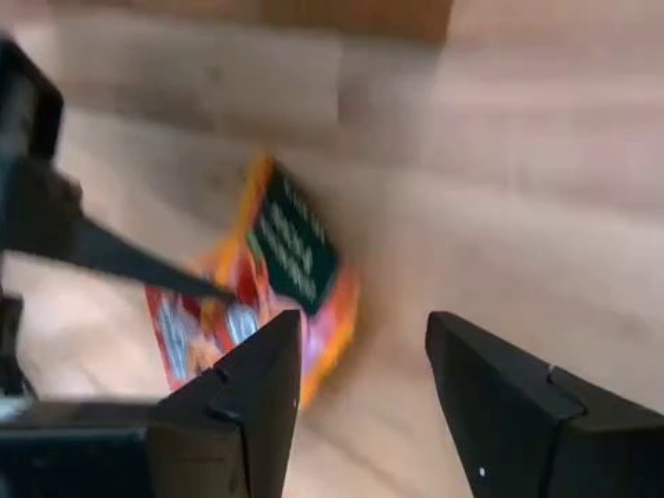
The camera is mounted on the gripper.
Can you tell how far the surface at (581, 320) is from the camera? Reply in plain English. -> About 4.5 inches.
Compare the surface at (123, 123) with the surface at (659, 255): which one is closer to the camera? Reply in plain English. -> The closer one is the surface at (659, 255).
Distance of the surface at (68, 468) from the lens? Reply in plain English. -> It's 1.4 inches away.
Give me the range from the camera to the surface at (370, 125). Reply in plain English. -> About 5.7 inches from the camera.
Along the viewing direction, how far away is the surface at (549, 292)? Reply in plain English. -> Looks like 4.7 inches.
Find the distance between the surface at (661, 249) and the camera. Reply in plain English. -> It's about 4.0 inches away.
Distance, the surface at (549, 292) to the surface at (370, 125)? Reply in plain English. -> Close to 2.9 inches.
